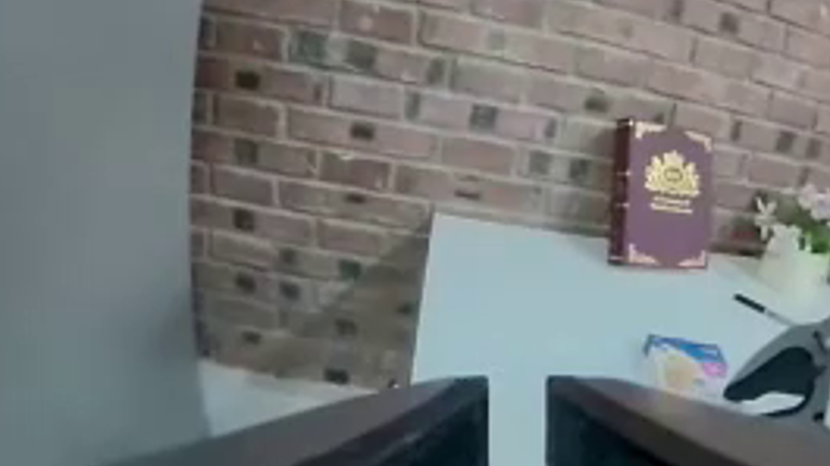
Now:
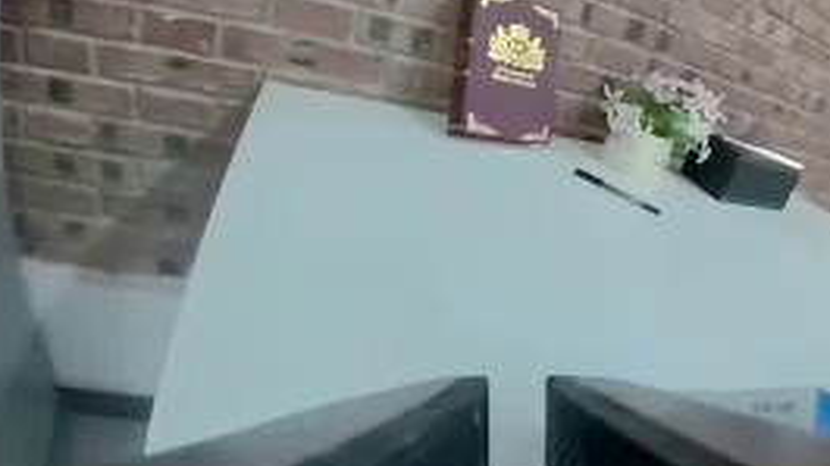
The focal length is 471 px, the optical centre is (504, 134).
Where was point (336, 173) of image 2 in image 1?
[515, 318]
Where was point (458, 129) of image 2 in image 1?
[620, 260]
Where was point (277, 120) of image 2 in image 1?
[452, 259]
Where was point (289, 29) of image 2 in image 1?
[456, 166]
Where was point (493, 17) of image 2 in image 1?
[647, 148]
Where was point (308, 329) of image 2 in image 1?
out of view
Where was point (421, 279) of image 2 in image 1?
hidden
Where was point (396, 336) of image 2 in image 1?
out of view
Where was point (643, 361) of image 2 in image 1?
out of view
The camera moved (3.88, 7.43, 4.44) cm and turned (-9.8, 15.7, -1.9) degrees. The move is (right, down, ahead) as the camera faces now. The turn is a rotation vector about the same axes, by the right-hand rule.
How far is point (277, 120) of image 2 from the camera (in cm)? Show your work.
Same point in image 1: (452, 259)
Lens distortion: too large to triangulate
Depth by eye ≈ 54.4 cm
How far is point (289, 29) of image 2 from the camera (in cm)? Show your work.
Same point in image 1: (456, 166)
Lens distortion: too large to triangulate
Depth by eye ≈ 63.7 cm
